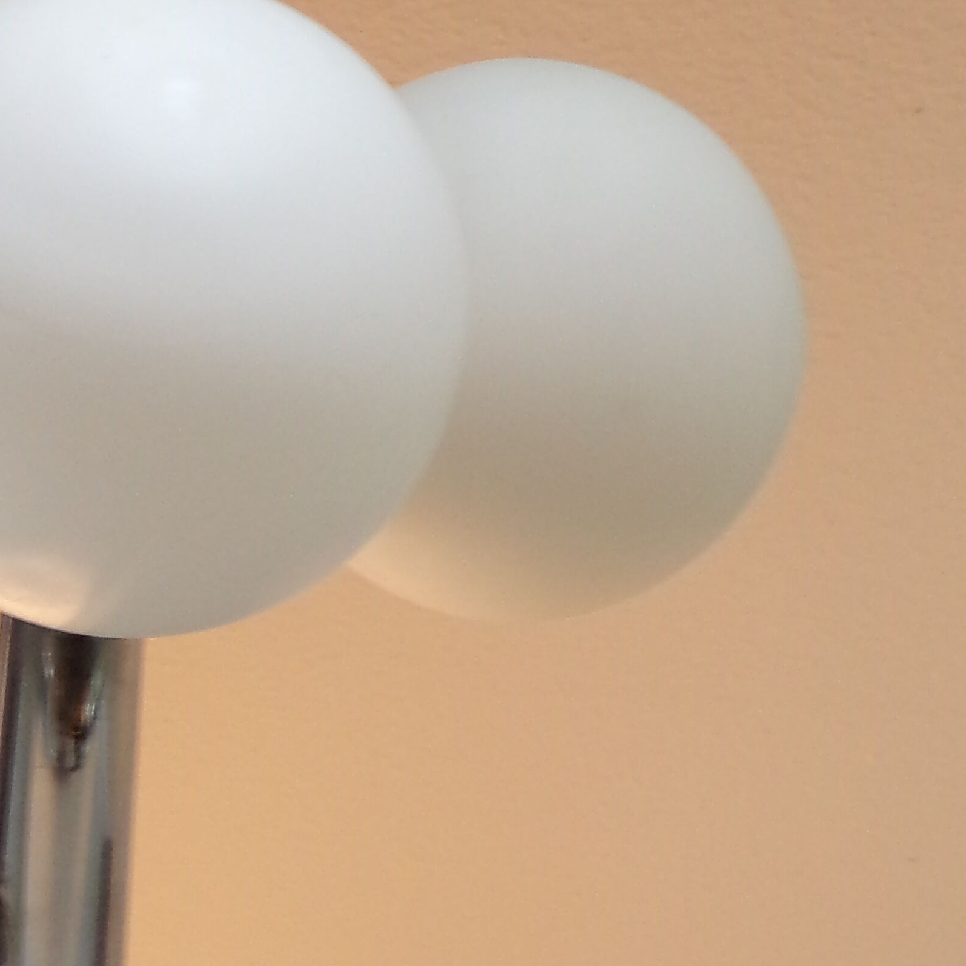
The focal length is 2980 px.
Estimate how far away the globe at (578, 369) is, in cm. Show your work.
Opposite edges: (564, 61), (564, 616)
Actual size ≈ 14.6 cm
Apparent size = 616 - 61 = 555 px
Depth = focal length · actual size / apparent size = 2980 · 14.6 / 555 = 78.4 cm
